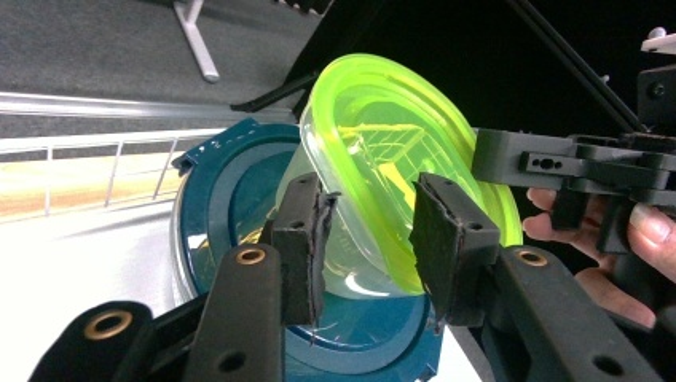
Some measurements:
**what's the real distance the spot at pixel (458, 88) to the spot at pixel (349, 335)**
~1184 mm

**Can the camera see the blue lid right now? Write 1 for yes and 0 for no.**
1

**What is the true 3D distance from the spot at pixel (450, 89) to the spot at pixel (410, 45)?**
~239 mm

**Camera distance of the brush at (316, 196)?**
No brush in view, so I can't say.

